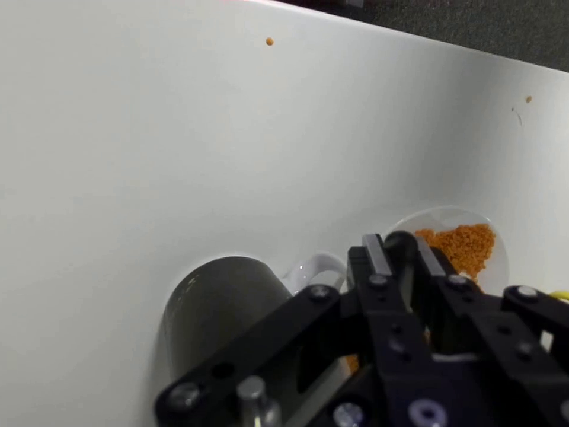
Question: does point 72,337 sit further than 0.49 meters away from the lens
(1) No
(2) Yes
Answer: (1) No

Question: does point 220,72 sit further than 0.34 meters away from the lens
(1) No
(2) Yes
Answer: (1) No

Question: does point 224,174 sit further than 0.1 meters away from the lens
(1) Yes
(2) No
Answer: (1) Yes

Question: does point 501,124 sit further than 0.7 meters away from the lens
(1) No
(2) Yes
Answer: (1) No

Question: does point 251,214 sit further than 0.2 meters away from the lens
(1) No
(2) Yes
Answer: (2) Yes

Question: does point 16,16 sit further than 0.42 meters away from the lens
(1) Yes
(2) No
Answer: (2) No

